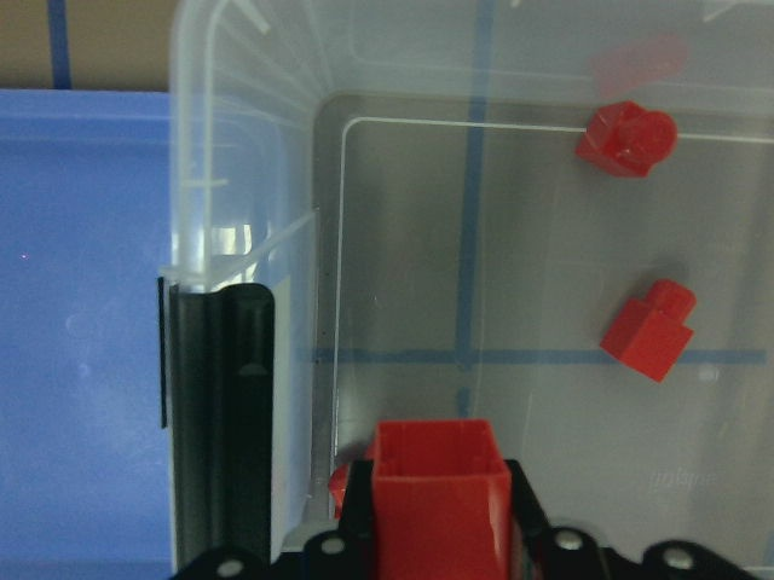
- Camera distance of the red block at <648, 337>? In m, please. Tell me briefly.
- Depth: 0.322 metres.
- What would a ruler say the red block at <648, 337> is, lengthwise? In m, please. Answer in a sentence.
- It comes to about 0.056 metres.
